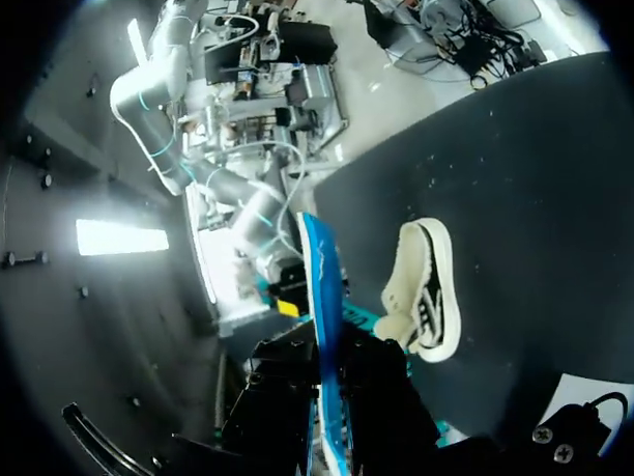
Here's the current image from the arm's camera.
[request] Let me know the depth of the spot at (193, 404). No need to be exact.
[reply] Approx. 2.5 meters
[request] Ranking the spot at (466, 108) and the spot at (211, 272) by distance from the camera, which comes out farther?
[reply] The spot at (211, 272)
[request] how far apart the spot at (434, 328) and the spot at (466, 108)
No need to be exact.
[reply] Approx. 0.3 meters
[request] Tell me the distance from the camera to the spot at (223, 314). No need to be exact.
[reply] Approx. 6.1 meters
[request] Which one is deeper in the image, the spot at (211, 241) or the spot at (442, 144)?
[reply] The spot at (211, 241)
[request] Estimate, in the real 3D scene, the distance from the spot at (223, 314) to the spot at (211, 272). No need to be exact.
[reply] Approx. 1.4 meters
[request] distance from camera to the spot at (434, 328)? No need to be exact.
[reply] Approx. 0.3 meters
